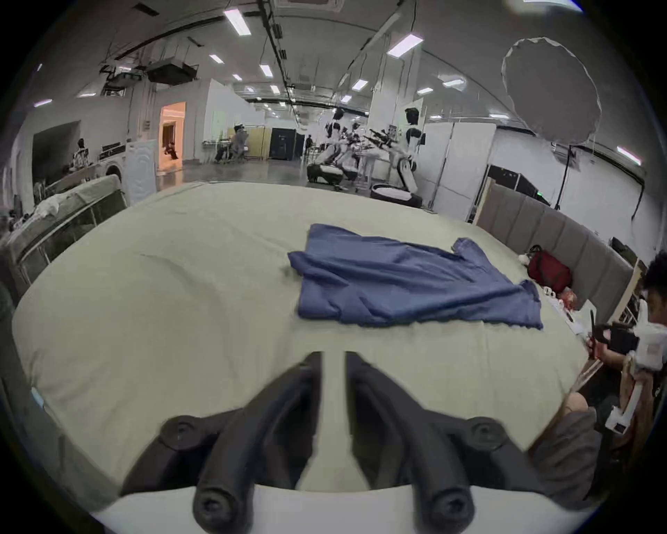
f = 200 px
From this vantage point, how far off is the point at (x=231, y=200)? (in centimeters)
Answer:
approx. 64 centimeters
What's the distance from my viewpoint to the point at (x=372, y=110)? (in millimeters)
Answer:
approx. 4495 millimeters
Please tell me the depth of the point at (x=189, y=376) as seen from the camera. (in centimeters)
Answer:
approx. 15 centimeters
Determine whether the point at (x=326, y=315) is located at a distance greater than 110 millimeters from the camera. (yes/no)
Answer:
yes
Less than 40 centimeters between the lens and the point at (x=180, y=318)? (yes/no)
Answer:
yes
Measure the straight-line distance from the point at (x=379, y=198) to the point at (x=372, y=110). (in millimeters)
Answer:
approx. 4226 millimeters
